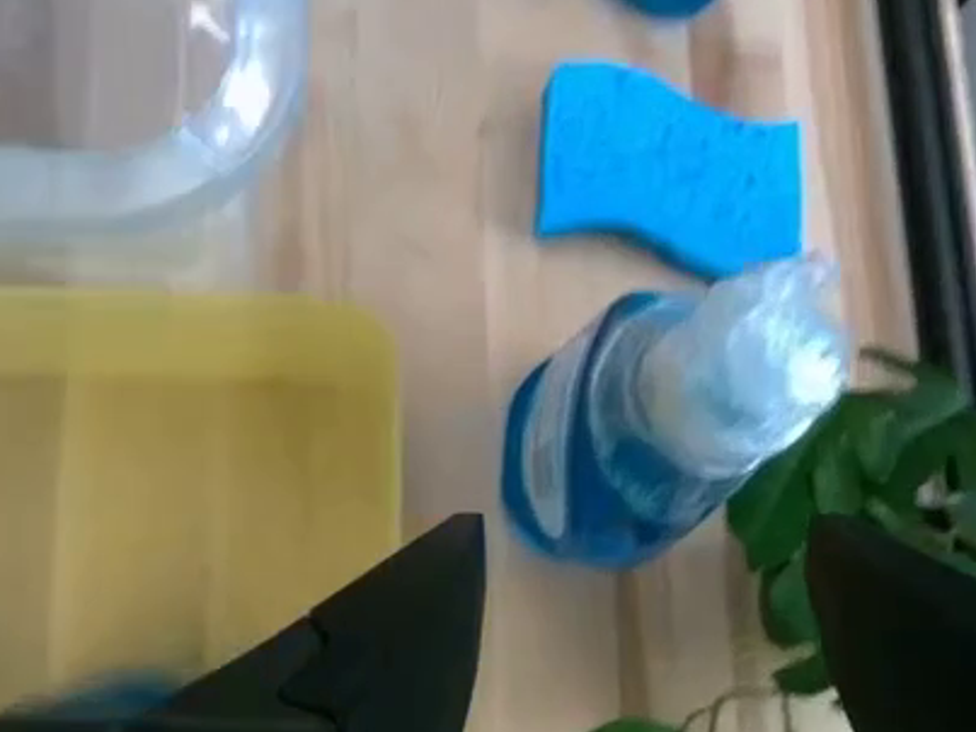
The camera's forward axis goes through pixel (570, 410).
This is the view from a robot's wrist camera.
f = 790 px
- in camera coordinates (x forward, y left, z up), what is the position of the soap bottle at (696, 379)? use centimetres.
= (13.8, -1.9, 0.5)
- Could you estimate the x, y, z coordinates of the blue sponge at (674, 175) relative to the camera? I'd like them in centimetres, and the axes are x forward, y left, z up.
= (29.6, -3.4, 8.8)
